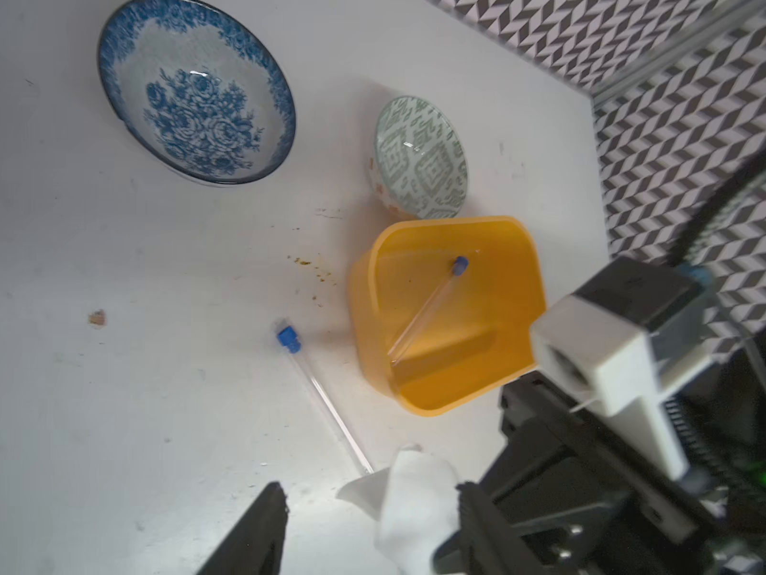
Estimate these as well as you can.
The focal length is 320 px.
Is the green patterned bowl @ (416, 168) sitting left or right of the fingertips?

right

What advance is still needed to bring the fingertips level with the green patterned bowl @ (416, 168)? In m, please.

0.336 metres

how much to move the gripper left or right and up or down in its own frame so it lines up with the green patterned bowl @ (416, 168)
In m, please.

0.075 metres right, 0.052 metres up

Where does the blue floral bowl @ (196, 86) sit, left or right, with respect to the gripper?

left

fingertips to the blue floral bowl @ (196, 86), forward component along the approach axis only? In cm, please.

23.8 centimetres

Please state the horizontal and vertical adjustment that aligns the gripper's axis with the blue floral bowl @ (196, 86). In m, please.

0.124 metres left, 0.118 metres up

